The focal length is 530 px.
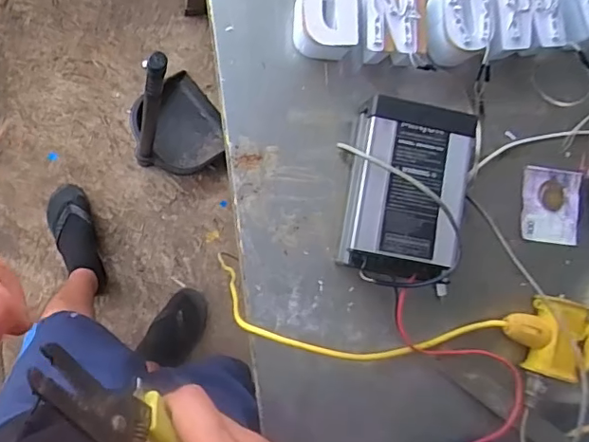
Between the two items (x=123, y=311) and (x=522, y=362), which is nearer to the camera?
(x=522, y=362)

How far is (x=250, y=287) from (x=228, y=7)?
30.8 cm

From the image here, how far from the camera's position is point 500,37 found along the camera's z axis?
1.976 feet

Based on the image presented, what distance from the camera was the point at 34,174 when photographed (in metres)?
1.241

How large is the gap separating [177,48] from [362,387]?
3.477 ft

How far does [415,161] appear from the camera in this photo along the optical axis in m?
0.561

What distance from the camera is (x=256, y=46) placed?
1.905 feet

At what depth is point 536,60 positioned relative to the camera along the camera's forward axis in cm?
68.0

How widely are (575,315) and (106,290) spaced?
3.267 ft

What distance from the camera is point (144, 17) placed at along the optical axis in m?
1.330

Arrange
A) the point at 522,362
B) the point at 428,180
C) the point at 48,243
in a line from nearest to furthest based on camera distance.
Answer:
the point at 428,180 < the point at 522,362 < the point at 48,243

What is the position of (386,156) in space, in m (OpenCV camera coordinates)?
(0.091, -0.066, 0.555)

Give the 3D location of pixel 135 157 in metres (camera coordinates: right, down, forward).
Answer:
(-0.397, -0.157, 1.272)

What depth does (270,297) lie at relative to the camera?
56.4 centimetres

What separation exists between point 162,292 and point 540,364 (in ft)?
2.877

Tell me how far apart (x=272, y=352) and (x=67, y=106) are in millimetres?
986

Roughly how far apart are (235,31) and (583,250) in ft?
1.525

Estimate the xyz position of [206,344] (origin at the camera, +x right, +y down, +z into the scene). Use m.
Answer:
(-0.213, 0.296, 1.257)

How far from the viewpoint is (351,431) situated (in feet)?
1.902

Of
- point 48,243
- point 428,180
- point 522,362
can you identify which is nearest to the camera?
point 428,180

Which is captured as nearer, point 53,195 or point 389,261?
point 389,261

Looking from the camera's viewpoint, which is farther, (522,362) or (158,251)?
(158,251)

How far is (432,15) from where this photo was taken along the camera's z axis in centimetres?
60.6
